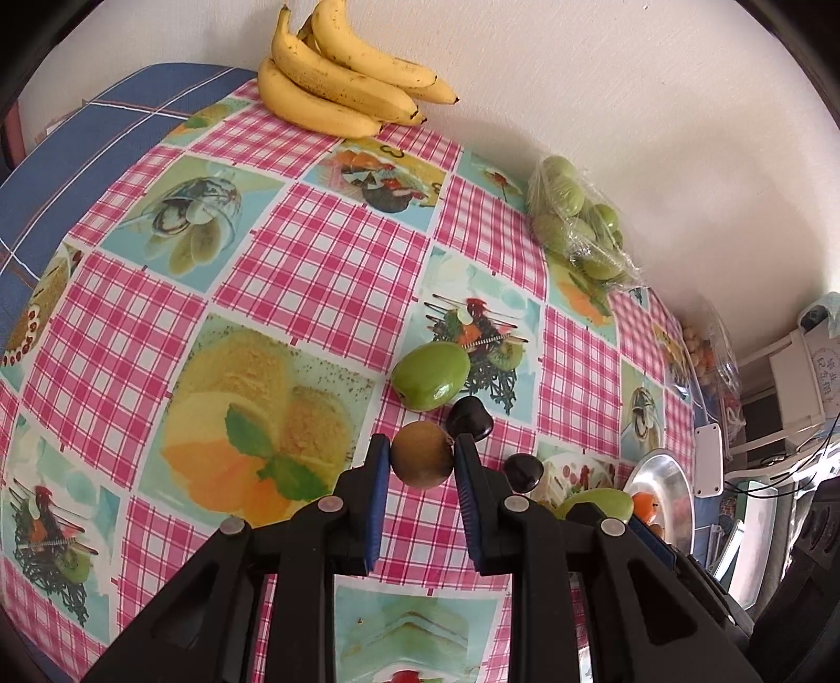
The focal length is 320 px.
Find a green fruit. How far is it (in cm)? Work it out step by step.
Location: (430, 375)
Endpoints: (418, 347), (447, 401)
Span in the image = sqrt((447 - 418)**2 + (401 - 347)**2) = 61 px
True span ~ 3.6 cm
Depth = focal length * true span / span in the image = 320 * 3.6 / 61 = 18.9 cm
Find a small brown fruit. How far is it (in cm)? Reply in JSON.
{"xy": [421, 446], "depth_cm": 11.5}
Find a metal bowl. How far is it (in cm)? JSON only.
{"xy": [657, 475], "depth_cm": 27.4}
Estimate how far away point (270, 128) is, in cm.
23.6
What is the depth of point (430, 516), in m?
0.182
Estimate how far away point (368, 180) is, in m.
0.253
